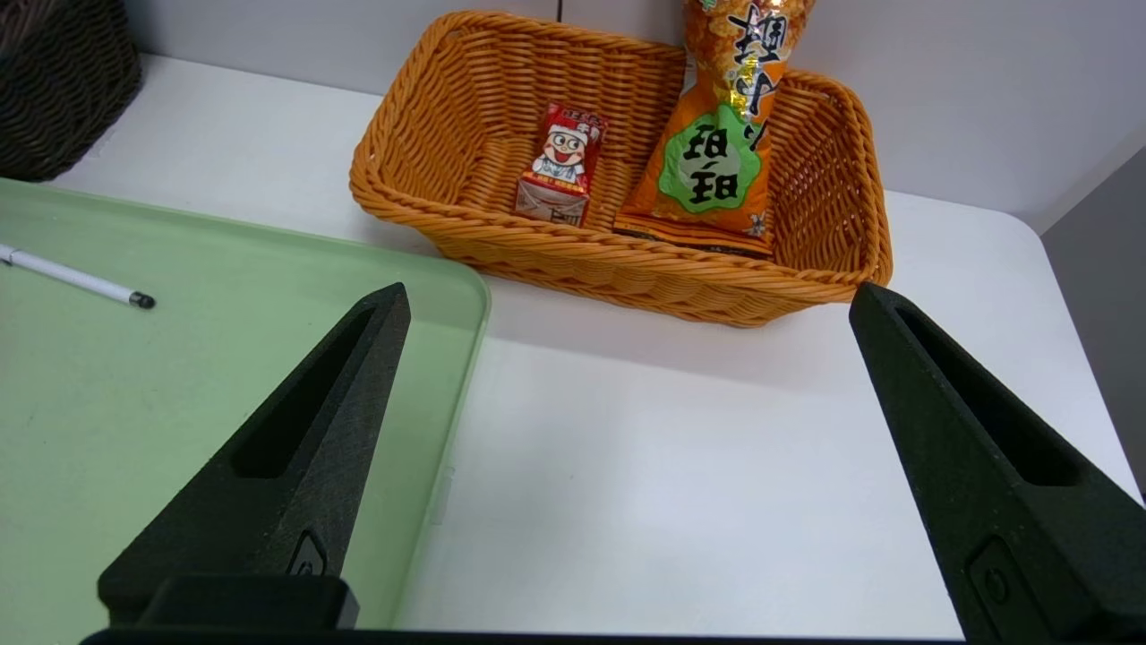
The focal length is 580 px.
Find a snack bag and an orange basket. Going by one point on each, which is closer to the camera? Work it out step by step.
Snack bag: pixel (555, 182), depth ≈ 36.7 cm
Orange basket: pixel (495, 64), depth ≈ 41.6 cm
Comparison: 36.7 < 41.6
Closer to the camera: snack bag
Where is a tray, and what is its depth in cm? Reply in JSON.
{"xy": [132, 386], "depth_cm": 31.8}
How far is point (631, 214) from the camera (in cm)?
40.6
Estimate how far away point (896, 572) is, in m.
0.30
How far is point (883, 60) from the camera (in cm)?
39.4
